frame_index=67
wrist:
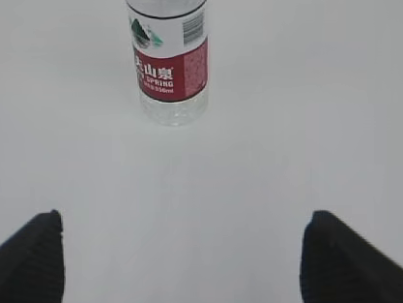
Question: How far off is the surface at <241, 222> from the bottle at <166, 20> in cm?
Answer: About 16.1 centimeters.

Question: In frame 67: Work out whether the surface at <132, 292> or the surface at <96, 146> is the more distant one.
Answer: The surface at <96, 146>.

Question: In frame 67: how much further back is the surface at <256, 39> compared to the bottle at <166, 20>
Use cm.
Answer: About 16.0 centimeters.

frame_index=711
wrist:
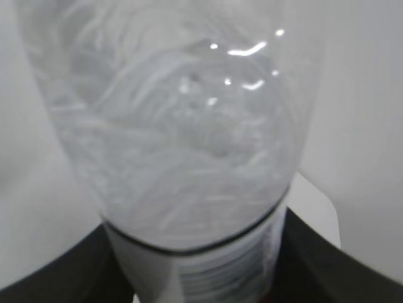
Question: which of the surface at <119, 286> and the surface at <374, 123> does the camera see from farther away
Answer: The surface at <374, 123>.

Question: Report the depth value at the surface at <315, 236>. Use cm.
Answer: About 8.6 centimeters.

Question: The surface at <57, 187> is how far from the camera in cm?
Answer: About 26.5 centimeters.

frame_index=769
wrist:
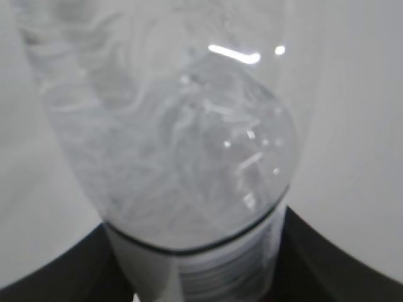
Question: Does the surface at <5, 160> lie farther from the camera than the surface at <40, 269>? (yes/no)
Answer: Yes.

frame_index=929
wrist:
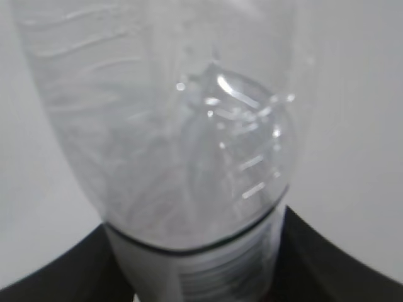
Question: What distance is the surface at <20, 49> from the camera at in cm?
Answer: About 32.3 centimeters.

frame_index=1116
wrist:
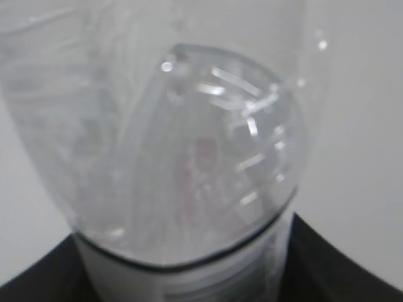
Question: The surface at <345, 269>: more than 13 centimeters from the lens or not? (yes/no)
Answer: No.

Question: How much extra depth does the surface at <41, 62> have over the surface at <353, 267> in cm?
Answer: About 24.1 centimeters.

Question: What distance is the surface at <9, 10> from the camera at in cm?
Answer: About 31.6 centimeters.

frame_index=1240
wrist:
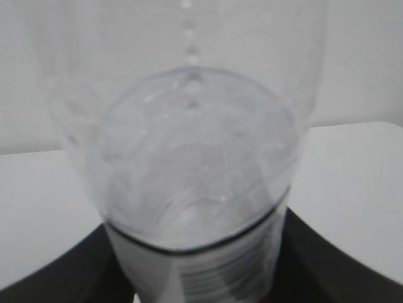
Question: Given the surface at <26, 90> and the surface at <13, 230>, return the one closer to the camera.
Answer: The surface at <13, 230>.

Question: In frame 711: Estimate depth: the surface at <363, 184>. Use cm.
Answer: About 52.4 centimeters.

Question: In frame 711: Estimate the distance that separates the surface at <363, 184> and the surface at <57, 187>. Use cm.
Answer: About 47.3 centimeters.

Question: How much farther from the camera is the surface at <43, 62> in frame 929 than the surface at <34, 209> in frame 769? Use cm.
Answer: 9.0 centimeters.

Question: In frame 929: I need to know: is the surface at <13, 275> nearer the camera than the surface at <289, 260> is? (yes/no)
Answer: No.

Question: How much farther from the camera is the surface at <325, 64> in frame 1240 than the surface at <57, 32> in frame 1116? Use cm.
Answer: 11.7 centimeters.

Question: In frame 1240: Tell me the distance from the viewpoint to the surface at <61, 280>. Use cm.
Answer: About 6.6 centimeters.

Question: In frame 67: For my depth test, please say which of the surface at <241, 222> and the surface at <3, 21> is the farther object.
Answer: The surface at <3, 21>.

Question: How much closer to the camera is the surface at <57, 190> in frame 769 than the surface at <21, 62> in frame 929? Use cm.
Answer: 7.0 centimeters.

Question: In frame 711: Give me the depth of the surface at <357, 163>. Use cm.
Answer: About 50.6 centimeters.

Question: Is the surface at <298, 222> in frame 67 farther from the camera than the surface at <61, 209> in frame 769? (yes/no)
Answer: Yes.

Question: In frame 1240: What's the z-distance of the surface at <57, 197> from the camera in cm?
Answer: About 40.5 centimeters.

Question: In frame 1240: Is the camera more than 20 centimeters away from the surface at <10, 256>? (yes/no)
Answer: Yes.

